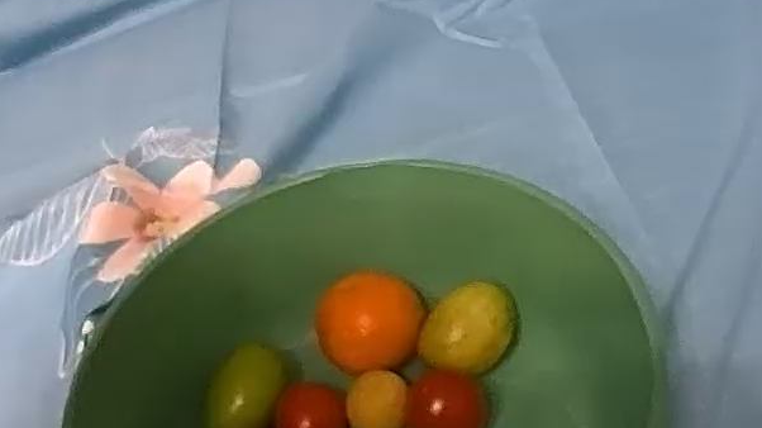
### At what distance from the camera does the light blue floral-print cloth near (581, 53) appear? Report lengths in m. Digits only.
0.476

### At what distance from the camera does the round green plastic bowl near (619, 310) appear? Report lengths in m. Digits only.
0.260

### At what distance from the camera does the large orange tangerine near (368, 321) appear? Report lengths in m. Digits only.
0.313

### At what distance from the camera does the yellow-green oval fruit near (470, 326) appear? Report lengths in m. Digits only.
0.309

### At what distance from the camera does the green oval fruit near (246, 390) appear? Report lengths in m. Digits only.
0.305

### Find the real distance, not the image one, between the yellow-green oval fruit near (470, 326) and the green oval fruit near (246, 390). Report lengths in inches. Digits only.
3.7

